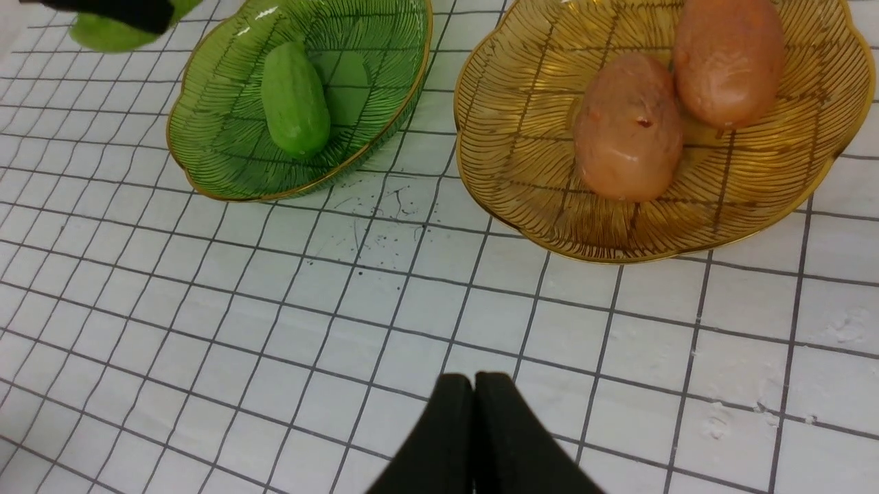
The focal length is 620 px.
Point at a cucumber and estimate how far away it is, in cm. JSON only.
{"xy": [294, 101], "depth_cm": 48.8}
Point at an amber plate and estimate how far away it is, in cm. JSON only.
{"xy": [752, 170], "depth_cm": 38.0}
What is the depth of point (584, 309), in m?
0.38
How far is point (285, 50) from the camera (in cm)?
52.4
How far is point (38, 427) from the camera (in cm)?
50.8
